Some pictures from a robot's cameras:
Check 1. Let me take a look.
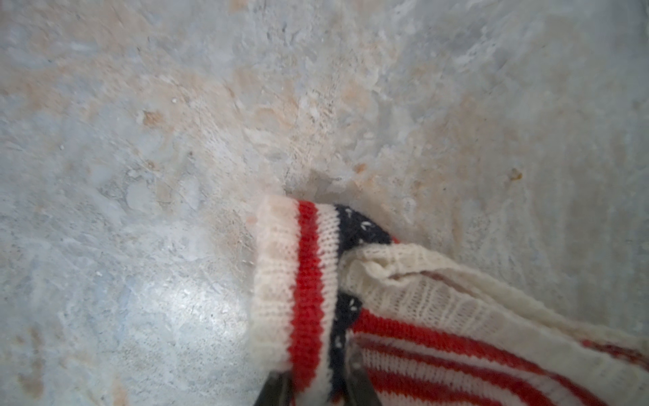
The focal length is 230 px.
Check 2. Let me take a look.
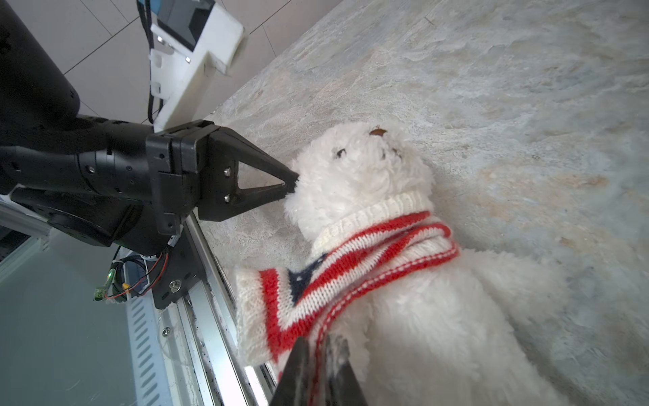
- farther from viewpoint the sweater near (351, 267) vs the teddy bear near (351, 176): teddy bear
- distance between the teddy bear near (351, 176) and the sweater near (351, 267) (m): 0.066
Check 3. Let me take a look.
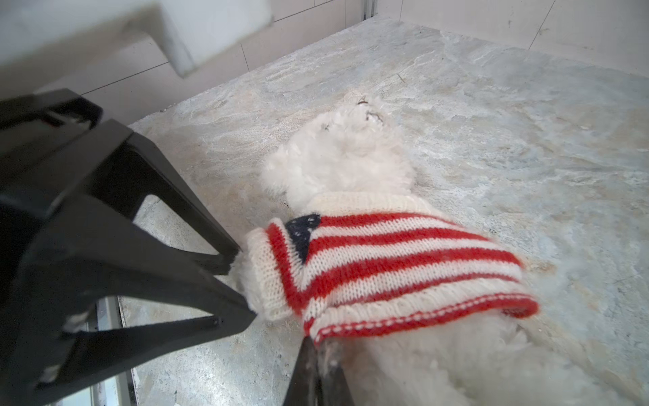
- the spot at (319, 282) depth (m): 0.101
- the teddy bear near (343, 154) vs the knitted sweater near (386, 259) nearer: knitted sweater
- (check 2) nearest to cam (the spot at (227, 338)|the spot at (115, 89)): spot at (227, 338)
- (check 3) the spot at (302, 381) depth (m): 0.068
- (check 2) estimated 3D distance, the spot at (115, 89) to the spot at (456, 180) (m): 0.624
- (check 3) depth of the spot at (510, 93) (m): 0.343
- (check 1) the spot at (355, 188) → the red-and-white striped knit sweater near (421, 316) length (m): 0.058
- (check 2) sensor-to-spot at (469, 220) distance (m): 0.217
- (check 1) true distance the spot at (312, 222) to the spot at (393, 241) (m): 0.037
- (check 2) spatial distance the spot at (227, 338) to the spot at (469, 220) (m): 0.273
